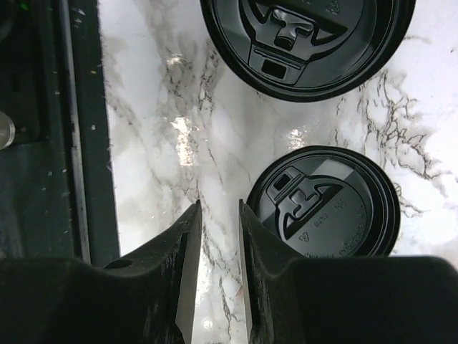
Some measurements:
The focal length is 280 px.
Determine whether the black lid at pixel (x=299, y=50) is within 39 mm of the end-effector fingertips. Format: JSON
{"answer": false}
